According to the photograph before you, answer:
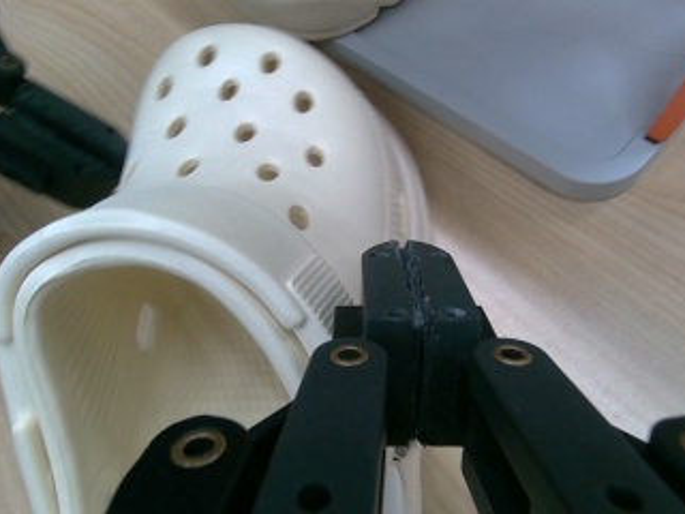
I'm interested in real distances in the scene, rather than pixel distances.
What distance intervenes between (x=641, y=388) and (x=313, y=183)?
0.411 feet

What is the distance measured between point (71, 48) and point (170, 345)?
232 mm

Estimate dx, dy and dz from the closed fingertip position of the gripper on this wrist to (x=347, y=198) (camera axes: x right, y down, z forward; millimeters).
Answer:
(-13, -24, 24)

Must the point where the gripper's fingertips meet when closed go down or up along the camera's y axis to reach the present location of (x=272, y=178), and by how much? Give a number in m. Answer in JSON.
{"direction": "up", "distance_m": 0.029}

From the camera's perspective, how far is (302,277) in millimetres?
94

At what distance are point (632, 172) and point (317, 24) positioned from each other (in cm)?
15.1

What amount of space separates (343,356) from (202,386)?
131 mm

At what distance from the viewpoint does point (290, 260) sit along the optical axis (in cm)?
9.4

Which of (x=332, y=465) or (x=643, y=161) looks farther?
(x=643, y=161)

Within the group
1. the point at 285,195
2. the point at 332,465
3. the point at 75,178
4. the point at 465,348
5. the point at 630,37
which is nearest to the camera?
the point at 332,465

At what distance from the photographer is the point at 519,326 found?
16.5 centimetres

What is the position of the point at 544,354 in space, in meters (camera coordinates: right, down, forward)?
(0.031, 0.015, 0.070)

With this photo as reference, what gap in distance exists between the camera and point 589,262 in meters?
0.17

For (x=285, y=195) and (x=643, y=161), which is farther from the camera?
(x=643, y=161)

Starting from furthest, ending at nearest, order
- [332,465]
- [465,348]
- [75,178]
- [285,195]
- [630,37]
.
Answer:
[630,37] → [75,178] → [285,195] → [465,348] → [332,465]

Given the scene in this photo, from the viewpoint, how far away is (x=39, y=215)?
0.25m

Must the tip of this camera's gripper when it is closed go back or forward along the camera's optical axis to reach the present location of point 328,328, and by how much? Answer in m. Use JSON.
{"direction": "back", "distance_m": 0.019}

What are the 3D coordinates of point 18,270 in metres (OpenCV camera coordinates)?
(-0.067, 0.003, 0.099)

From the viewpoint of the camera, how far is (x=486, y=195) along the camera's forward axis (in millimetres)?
189

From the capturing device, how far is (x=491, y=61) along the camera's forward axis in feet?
0.67

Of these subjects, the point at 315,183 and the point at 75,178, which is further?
the point at 75,178

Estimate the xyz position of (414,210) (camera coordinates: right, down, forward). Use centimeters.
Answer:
(2.9, -1.8, 18.6)

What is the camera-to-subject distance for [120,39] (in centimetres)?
29.3

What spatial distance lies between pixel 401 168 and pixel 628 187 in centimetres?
8.9

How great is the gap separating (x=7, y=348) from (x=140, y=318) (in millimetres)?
53

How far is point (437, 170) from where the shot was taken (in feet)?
0.66

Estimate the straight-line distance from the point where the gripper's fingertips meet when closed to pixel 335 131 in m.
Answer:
0.06
